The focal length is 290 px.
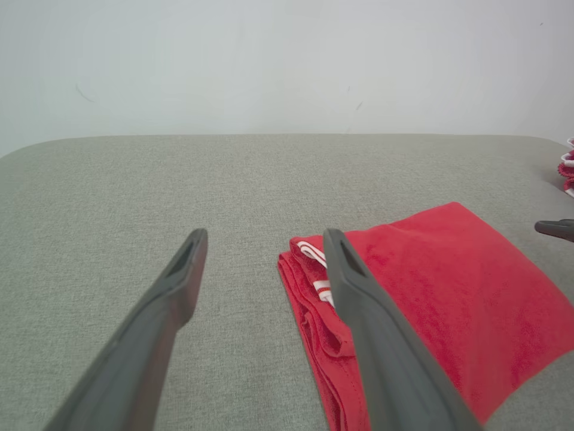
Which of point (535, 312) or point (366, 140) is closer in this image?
point (535, 312)

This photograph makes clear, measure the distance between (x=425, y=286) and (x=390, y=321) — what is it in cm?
19.2

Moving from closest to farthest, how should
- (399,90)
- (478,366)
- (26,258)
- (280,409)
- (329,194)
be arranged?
(280,409)
(478,366)
(26,258)
(329,194)
(399,90)

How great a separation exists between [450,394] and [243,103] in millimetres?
629

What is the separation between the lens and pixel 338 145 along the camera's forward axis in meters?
0.458

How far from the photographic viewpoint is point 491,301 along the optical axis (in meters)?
0.245

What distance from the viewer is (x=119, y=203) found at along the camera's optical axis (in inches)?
11.74

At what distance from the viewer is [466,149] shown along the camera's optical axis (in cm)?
50.1

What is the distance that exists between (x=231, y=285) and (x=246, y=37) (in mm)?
495

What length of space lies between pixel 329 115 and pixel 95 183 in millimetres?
511

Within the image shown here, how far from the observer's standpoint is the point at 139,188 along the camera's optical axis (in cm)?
31.8

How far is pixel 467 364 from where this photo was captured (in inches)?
8.15

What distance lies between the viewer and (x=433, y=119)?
0.737 metres

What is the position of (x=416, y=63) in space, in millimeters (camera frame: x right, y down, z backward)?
(278, -329, -637)

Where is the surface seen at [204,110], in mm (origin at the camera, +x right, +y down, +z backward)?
(-176, -224, -600)

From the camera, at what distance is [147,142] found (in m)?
0.424

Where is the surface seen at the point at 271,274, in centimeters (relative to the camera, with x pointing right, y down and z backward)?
(-1.4, 5.0, -25.1)

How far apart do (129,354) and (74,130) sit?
689mm

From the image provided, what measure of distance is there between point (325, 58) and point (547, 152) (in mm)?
453

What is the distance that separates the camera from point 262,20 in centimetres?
52.2

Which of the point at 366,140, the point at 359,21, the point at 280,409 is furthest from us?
the point at 359,21

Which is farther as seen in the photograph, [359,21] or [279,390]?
[359,21]

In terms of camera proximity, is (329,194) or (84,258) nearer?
(84,258)
